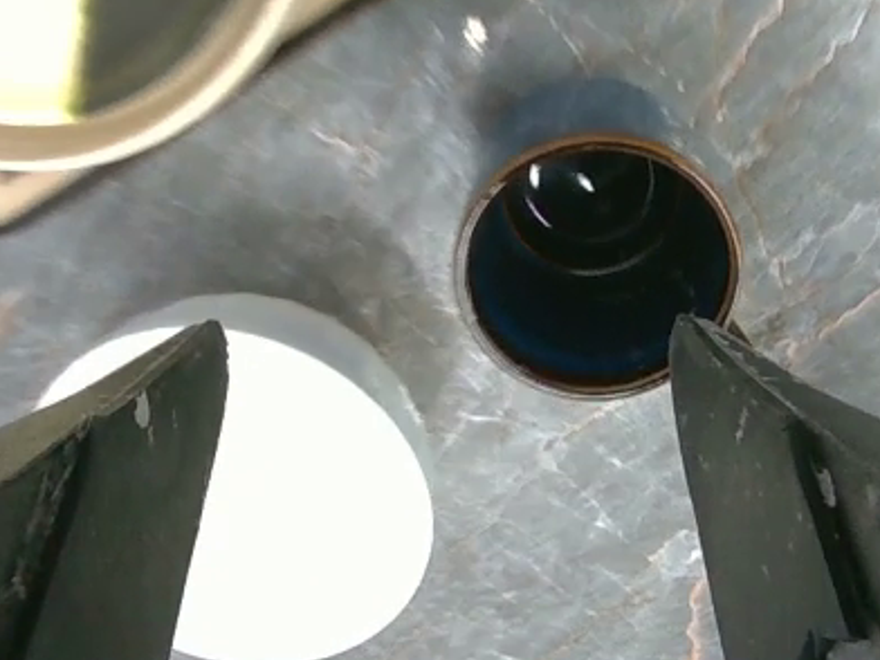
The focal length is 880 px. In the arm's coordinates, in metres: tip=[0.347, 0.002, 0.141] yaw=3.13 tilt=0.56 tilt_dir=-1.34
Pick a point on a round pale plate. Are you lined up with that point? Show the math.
Round pale plate: at (317, 524)
Spot straight below the gripper: (482, 240)
Error right in the picture: about -0.054 m
Error up in the picture: about -0.106 m
Picture right, in the arm's axes = (cos(yaw), sin(yaw)) = (cos(3.13), sin(3.13)) = (-1.000, 0.012)
Picture up, in the arm's axes = (-sin(yaw), cos(yaw)) = (-0.012, -1.000)
Move = error right * picture right + error up * picture up = -0.054 * (-1.000, 0.012) + (-0.106) * (-0.012, -1.000) = (0.055, 0.105) m
Target = tip + move = (0.347, 0.002) + (0.055, 0.105) = (0.402, 0.107) m
Length of the move = sqrt(0.055^2 + 0.105^2) = 0.119 m
Lined up (within 0.02 m)? 0.119 >= 0.02, so no
